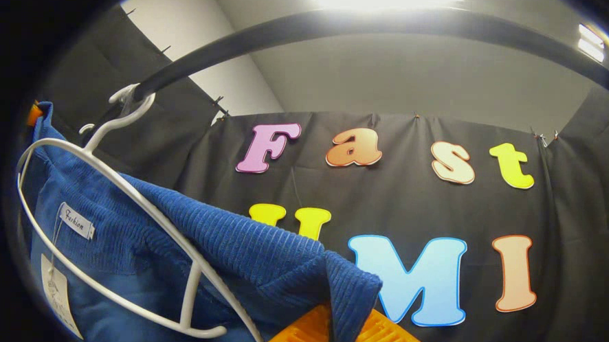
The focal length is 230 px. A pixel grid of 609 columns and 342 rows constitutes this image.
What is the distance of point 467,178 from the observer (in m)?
0.615

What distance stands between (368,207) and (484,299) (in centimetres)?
49.1

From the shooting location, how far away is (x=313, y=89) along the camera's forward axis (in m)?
2.441

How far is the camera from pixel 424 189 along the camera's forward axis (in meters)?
0.638

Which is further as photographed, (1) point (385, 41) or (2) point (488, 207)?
(1) point (385, 41)

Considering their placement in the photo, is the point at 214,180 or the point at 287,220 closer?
the point at 287,220

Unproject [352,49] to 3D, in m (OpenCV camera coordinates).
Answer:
(0.398, -1.383, 1.830)

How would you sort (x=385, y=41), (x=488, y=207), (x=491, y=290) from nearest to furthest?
1. (x=491, y=290)
2. (x=488, y=207)
3. (x=385, y=41)

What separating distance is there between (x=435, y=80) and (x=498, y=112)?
89.0 cm

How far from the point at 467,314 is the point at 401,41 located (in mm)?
2240

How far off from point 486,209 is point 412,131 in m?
0.479

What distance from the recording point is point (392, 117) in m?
0.940

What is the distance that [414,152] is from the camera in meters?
0.760

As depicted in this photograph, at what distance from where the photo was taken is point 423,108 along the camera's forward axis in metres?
2.154

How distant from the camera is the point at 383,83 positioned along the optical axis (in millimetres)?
2083

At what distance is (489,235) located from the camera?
458mm

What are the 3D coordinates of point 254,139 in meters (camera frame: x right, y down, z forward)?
(-0.249, -0.182, 1.066)
